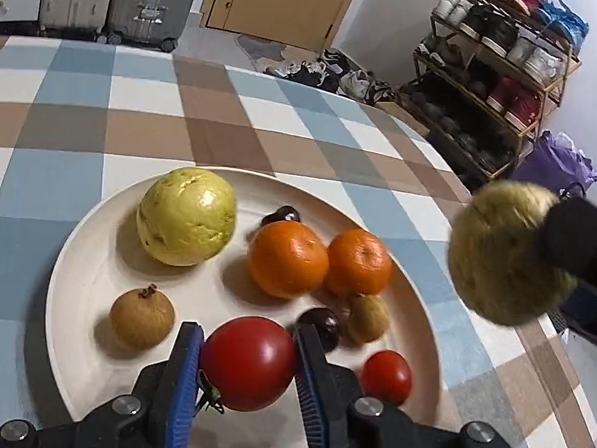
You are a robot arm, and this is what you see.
- will need to grip the red fruit at (249, 357), how wide is it
(A) 3.0 centimetres
(B) 5.6 centimetres
- A
- Estimate how far from the lens the red fruit at (249, 357) is.
(A) 6.0 centimetres
(B) 11.3 centimetres
- B
